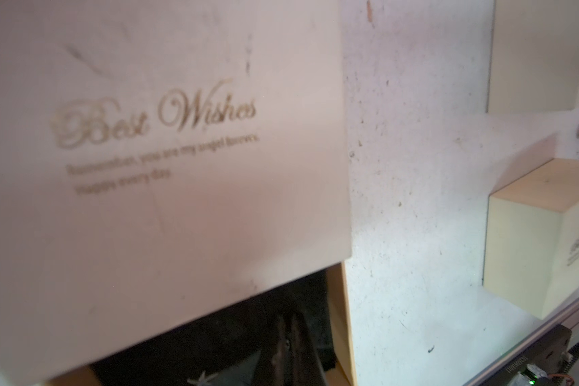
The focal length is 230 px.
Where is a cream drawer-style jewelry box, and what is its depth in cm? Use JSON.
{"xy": [545, 234], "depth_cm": 13.9}
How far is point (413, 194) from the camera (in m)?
0.131
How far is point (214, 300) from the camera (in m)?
0.064
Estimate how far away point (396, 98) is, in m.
0.110
